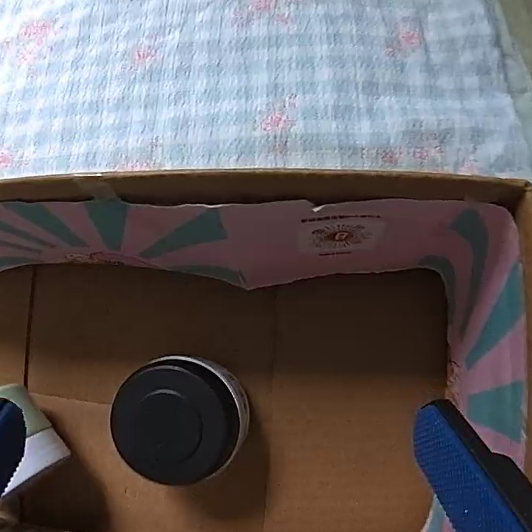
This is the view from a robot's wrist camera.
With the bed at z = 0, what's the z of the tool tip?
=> 9.3 centimetres.
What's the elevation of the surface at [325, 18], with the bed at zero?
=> 0.0 centimetres.
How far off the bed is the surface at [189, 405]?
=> 4.7 centimetres.
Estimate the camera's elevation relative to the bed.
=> 22.4 centimetres.
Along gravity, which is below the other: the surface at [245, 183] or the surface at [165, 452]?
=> The surface at [165, 452].
